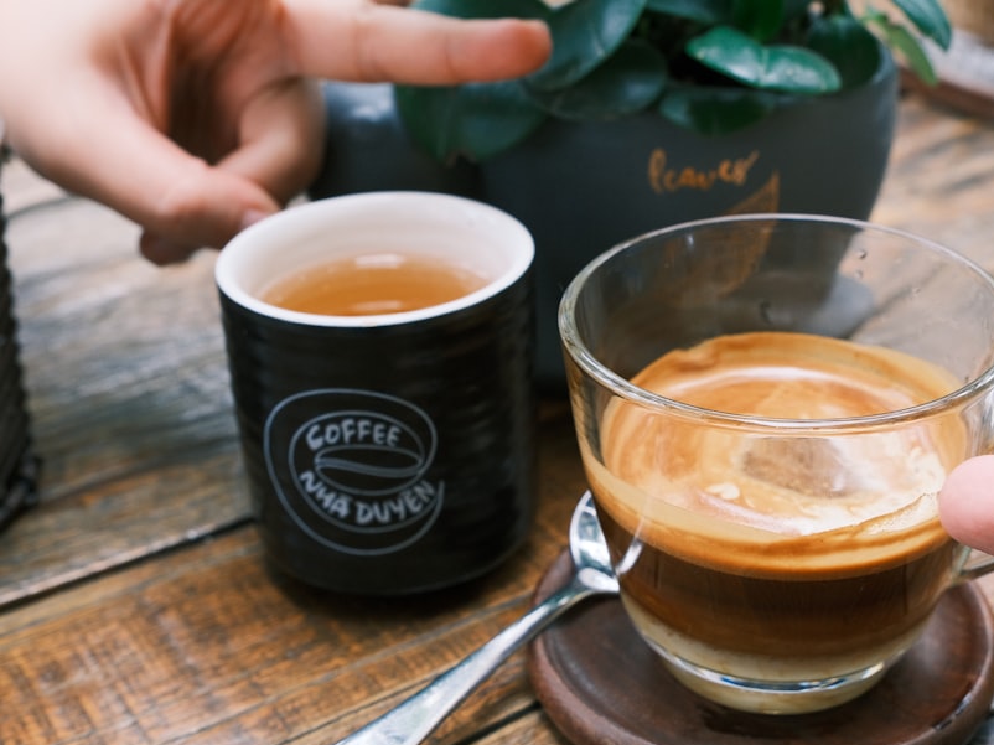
d_depth(the point at <131, 489>, the black ceramic mug at pixel <387, 397>):
7.7 cm
the glass coffee cup depth from viewpoint:
39.2 cm
the point at <430, 495> observed depth:
43.8 cm
far object the dark gray plant pot vs the layered coffee drink at pixel <778, 515>:
The dark gray plant pot
the point at <58, 567> camera depth:
47.1 cm
the point at <850, 283> distance to camera:
44.8 cm
est. distance the point at <58, 567> to the layered coffee drink at pixel <778, 515>:
18.1 cm
